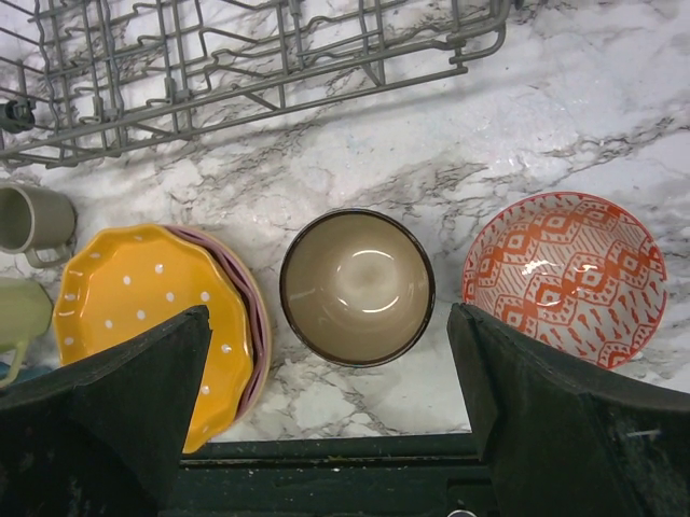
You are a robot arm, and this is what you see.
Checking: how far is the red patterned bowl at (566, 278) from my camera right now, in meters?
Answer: 0.303 meters
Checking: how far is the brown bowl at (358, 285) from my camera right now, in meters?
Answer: 0.357 meters
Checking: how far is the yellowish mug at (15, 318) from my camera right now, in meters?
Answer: 0.417 meters
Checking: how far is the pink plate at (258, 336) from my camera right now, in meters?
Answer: 0.344 meters
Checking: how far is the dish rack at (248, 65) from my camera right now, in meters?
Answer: 0.370 meters
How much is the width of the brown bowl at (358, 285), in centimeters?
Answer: 11.3 centimeters
